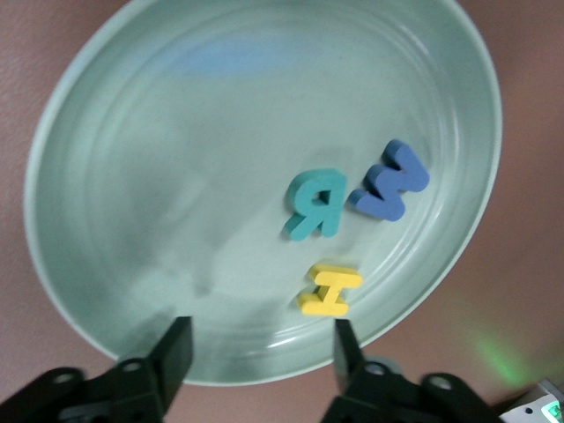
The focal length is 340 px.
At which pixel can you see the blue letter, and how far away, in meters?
[389, 181], 0.167 meters

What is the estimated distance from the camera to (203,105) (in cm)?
12.9

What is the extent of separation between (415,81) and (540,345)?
373 millimetres

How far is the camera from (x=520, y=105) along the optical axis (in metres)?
0.187

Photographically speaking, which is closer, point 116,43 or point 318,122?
point 116,43

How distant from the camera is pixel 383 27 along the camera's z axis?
0.129 metres

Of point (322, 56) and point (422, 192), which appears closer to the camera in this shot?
point (322, 56)

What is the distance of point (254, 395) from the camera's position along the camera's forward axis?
242 millimetres

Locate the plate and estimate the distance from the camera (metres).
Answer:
[63,176], 0.116 metres

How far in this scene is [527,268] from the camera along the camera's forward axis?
0.915 ft

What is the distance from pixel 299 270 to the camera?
0.188 m

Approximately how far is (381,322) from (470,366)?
20.3 centimetres

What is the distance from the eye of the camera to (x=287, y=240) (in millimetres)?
175

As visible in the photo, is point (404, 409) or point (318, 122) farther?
point (318, 122)

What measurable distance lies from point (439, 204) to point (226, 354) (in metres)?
0.143

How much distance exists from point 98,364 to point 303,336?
11.4 centimetres

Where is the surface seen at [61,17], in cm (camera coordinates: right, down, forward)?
(-7.0, -6.2, 10.6)

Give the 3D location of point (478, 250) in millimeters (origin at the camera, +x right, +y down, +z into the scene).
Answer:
(139, 25, 243)

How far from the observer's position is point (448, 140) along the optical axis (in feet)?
0.542
